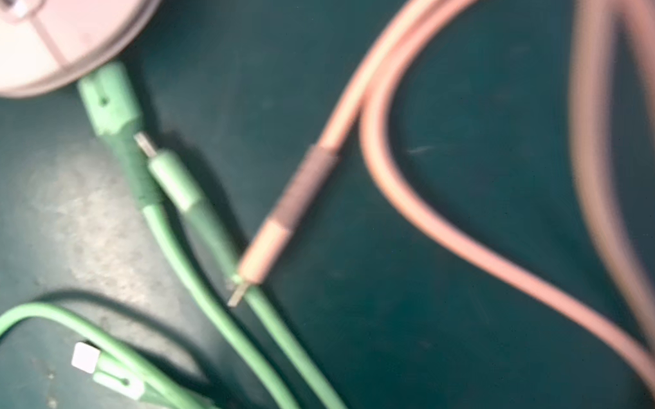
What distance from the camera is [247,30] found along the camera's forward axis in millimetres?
104

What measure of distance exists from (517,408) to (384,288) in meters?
0.04

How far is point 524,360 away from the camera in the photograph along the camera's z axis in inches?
4.26

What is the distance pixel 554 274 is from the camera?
10.7 cm

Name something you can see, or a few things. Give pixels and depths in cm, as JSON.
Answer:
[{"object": "green plug", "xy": [113, 103], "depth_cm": 9.6}]

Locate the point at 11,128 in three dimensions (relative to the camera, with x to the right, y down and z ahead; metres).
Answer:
(-0.083, -0.019, 0.104)

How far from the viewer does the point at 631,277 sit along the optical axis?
10.6 cm

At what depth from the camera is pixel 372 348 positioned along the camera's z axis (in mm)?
107

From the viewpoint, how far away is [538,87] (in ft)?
0.35

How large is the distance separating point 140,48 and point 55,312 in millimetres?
67

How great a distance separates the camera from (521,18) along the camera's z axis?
4.13 inches

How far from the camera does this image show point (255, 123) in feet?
0.34

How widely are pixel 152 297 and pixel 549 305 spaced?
96mm

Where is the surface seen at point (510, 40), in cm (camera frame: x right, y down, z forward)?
(3.8, -3.2, 10.5)

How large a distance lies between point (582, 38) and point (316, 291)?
7.6 centimetres
